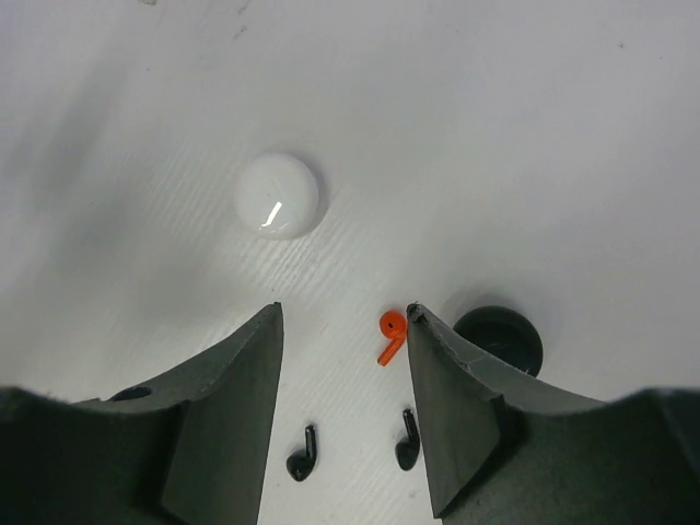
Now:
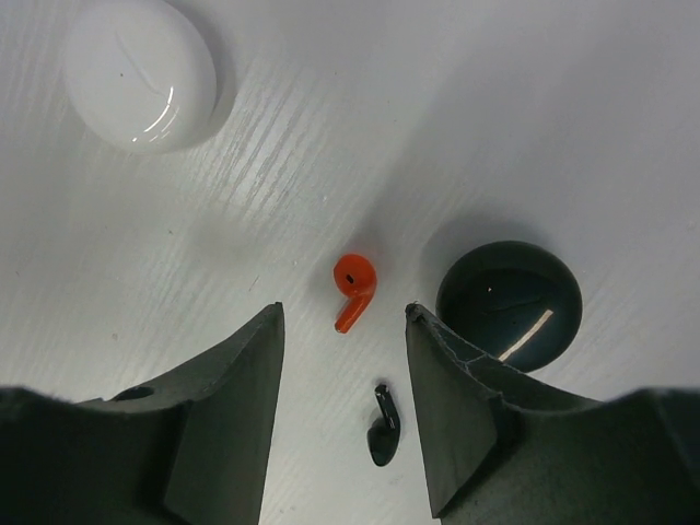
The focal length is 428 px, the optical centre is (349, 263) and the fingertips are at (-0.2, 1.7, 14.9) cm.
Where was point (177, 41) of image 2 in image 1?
[302, 178]
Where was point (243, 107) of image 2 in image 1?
[330, 216]
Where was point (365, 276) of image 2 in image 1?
[401, 324]
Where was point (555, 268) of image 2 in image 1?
[525, 325]
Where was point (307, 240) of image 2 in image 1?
[363, 300]
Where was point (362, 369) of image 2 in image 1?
[394, 395]
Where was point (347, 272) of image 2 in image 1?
[388, 321]
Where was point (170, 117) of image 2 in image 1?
[291, 218]
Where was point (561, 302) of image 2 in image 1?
[528, 347]
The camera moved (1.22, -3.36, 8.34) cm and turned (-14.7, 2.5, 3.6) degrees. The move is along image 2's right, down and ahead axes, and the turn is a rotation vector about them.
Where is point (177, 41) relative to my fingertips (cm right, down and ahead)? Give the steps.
In image 1: (302, 178)
Lens distortion: small
Corrected for the turn = (302, 178) rotated by (14.7, -2.5, -3.6) degrees = (268, 58)
Shift in x = 268 - 177 = 91 px
Pixels from centre = 268 - 349 = -81 px
Depth = (focal length * move right - pixels from centre * move ahead) / shift = (428 * 1.22 - (-81) * 8.34) / 91 = (522.16 - (-675.54)) / 91 = 1197.7 / 91 = 13.2 cm
Right of the camera ≈ -5.4 cm
Down from the camera ≈ -7.0 cm
From the fingertips = (right, down, depth) - fingertips = (-5.4, -7.0, 13.2) - (-0.2, 1.7, 14.9) = (-5.2, -8.7, -1.7) cm
Would the fingertips close on that exact spot? no
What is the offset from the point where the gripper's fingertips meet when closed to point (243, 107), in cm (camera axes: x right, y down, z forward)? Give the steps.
In image 1: (330, 216)
Lens distortion: small
Corrected for the turn = (330, 216) rotated by (14.7, -2.5, -3.6) degrees = (303, 101)
Shift in x = 303 - 243 = 60 px
Pixels from centre = 303 - 349 = -46 px
Depth = (focal length * move right - pixels from centre * move ahead) / shift = (428 * 1.22 - (-46) * 8.34) / 60 = (522.16 - (-383.64)) / 60 = 905.8 / 60 = 15.1 cm
Right of the camera = (x - centre x) * depth / focal length = (243 - 349) * 15.1 / 428 = -3.7 cm
Down from the camera = (y - centre y) * depth / focal length = (107 - 263) * 15.1 / 428 = -5.5 cm
From the fingertips = (right, down, depth) - fingertips = (-3.7, -5.5, 15.1) - (-0.2, 1.7, 14.9) = (-3.5, -7.2, 0.2) cm
Would the fingertips close on that exact spot? no
